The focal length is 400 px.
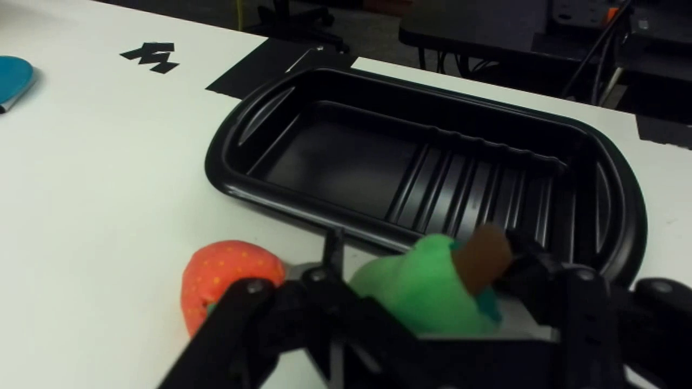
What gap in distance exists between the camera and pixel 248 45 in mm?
391

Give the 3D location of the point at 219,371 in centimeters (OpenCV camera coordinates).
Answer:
(-2.7, 3.7, 8.4)

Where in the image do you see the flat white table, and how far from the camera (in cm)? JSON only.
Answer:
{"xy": [108, 162], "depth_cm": 27.7}

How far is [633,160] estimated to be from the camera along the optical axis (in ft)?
0.913

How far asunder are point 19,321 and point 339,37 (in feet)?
5.601

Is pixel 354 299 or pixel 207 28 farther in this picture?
pixel 207 28

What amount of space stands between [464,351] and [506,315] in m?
0.124

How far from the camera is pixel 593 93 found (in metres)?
0.334

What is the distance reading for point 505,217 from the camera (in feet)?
0.795

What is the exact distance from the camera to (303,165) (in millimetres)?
274

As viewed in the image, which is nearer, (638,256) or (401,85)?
(638,256)

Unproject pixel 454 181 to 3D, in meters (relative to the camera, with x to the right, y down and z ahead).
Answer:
(0.072, -0.009, 0.264)

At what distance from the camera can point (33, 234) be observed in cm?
23.6

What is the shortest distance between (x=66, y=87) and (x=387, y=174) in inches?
11.29

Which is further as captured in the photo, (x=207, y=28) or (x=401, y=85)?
(x=207, y=28)

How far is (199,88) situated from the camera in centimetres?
33.9

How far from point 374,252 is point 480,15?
305mm

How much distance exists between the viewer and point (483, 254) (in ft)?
0.422
